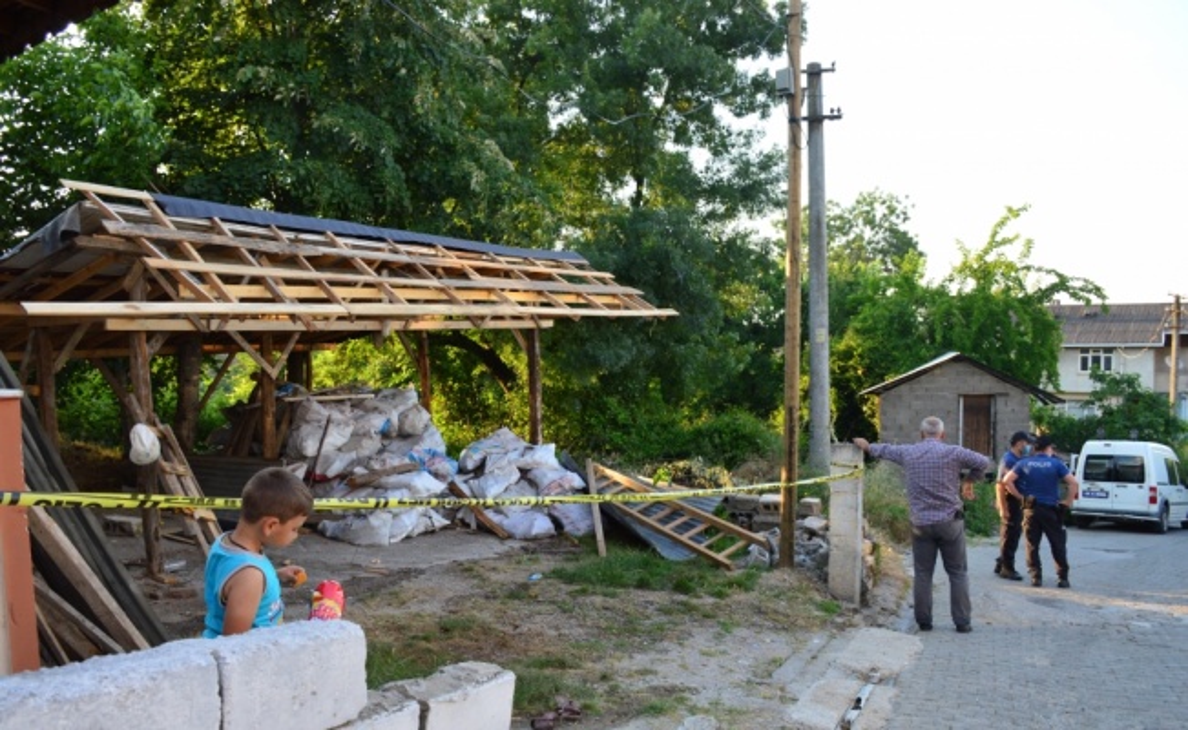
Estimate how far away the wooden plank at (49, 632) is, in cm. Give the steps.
Opposite edges: (35, 607), (64, 664)
Real size ≈ 28.9 cm
Size in the image = √((64 − 35)² + (664 − 607)²) = 64 px
Focal length ≈ 1090 px
Distance from the camera = focal length × real size ÷ size in the image = 1090 × 28.9 ÷ 64 = 492.2 cm
